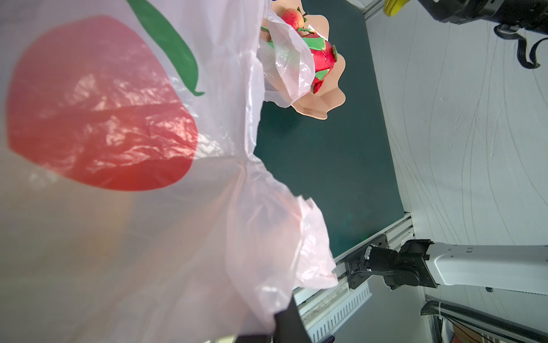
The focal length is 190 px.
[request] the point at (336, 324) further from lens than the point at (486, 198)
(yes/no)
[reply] no
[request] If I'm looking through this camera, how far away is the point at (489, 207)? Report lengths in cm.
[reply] approximately 52.8 cm
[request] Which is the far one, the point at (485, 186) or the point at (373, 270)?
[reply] the point at (485, 186)
